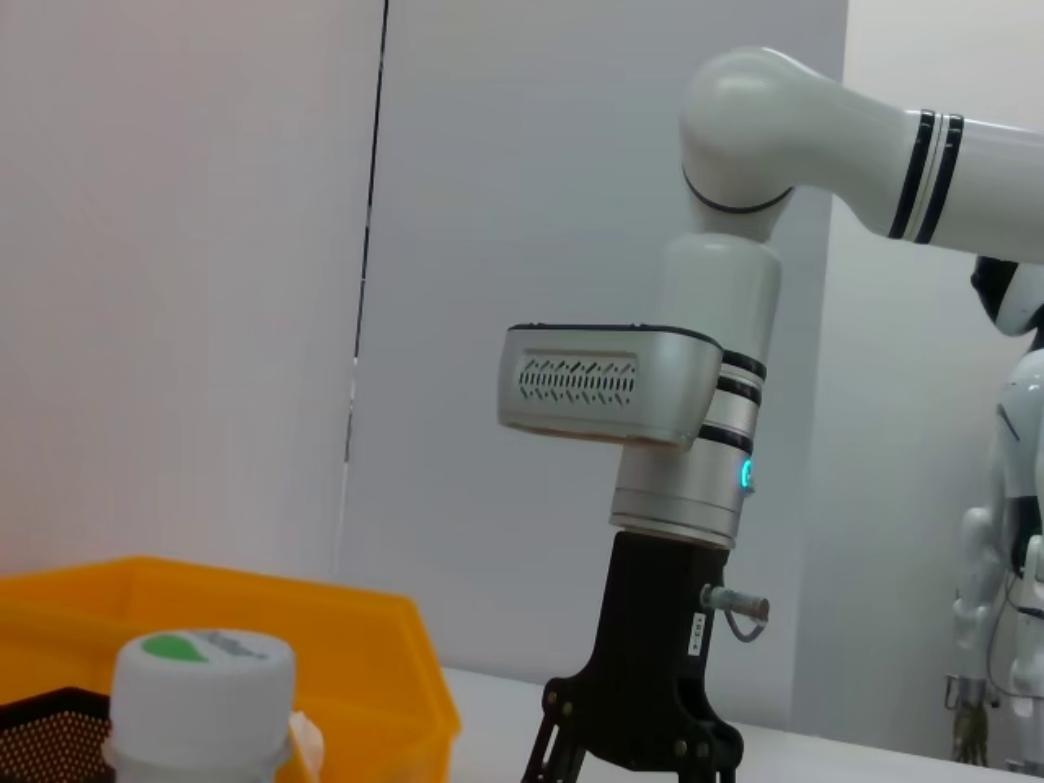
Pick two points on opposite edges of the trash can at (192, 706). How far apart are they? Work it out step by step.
True span ≈ 3.1 cm
Edges: (110, 706), (291, 706)
Apparent span = 291 − 110 = 181 px
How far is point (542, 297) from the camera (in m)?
0.85
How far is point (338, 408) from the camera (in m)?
0.87
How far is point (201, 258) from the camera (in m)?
0.68
